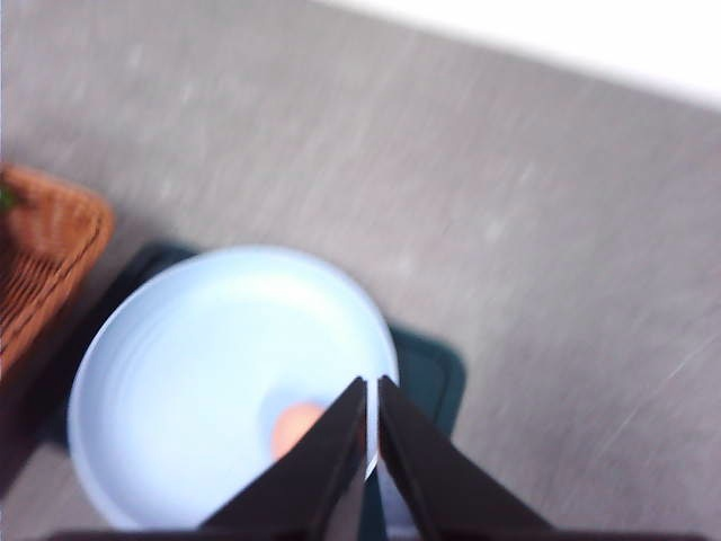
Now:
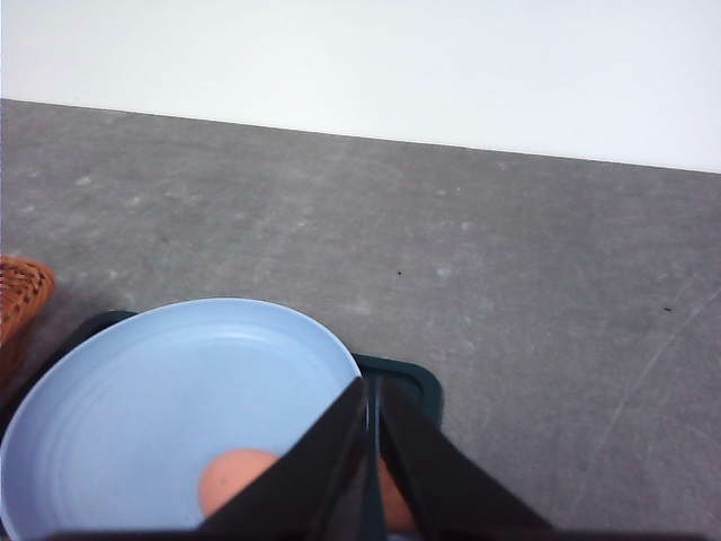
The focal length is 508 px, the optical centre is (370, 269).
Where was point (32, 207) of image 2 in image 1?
[83, 88]
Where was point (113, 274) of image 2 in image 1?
[164, 193]
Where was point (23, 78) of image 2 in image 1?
out of view
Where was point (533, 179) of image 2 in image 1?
[613, 119]
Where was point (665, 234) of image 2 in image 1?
out of view
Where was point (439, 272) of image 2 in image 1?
[488, 232]
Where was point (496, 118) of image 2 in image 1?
[590, 35]
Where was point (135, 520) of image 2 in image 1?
[188, 462]
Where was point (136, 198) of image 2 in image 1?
[187, 91]
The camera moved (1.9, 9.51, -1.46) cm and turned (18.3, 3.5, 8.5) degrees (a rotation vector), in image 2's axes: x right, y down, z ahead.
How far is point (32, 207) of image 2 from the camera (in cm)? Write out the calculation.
Same point in image 1: (83, 88)
Lens distortion: small
Corrected for the turn = (83, 88) rotated by (-18.3, -3.5, -8.5) degrees = (44, 299)
Disparity in y = 299 - 207 = 92 px
Pixels from centre = 299 - 269 = 30 px
Depth = (focal length * move down - pixels from centre * move ahead) / disparity = (508 * 9.51 - 30 * (-1.46)) / 92 = (4831.08 - (-43.8)) / 92 = 4874.88 / 92 = 53.0 cm
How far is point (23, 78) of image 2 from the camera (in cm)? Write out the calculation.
Same point in image 1: out of view, so can't triangulate
Depth ~ 73.0 cm
